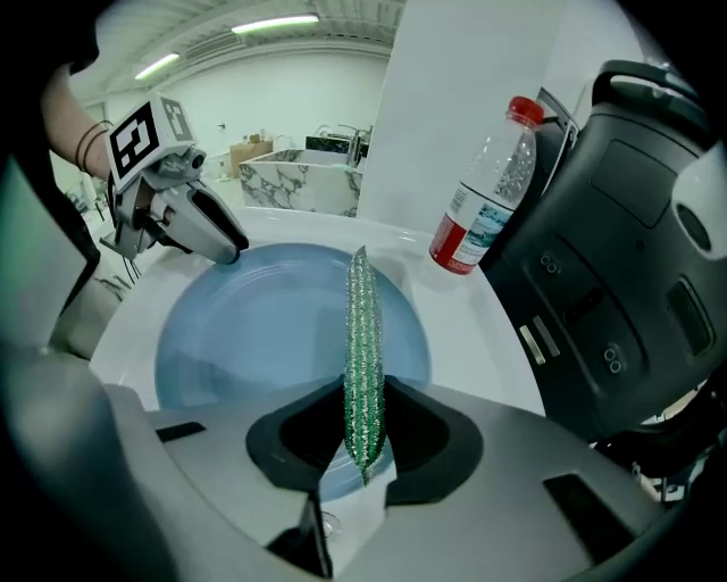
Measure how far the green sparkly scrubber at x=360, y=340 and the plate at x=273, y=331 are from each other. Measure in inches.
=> about 4.4 inches
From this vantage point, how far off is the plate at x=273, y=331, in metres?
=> about 0.161 metres
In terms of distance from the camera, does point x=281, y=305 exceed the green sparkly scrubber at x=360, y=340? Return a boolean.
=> true
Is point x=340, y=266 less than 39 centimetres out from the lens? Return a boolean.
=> true
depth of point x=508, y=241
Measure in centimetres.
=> about 37.6 centimetres
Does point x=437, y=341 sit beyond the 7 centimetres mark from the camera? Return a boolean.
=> true
